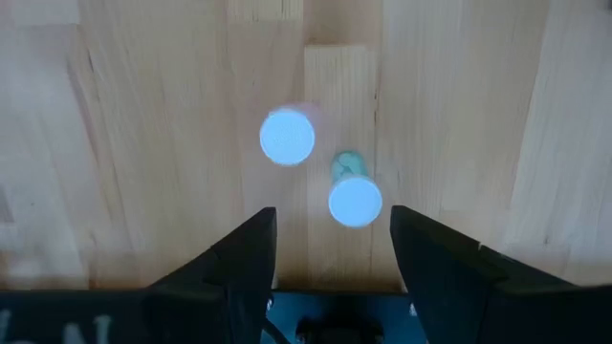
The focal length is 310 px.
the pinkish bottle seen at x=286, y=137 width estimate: 0.026 m.
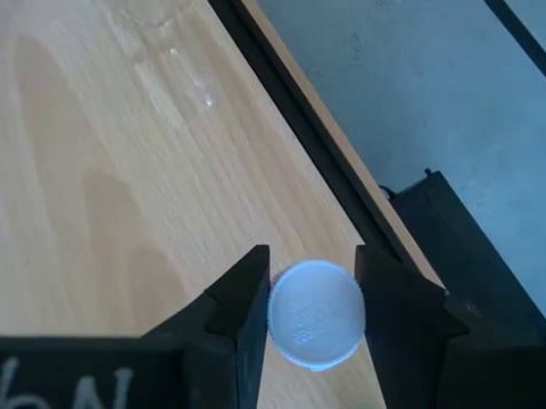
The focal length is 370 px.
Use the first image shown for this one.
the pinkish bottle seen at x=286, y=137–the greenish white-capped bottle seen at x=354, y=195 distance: 0.043 m.
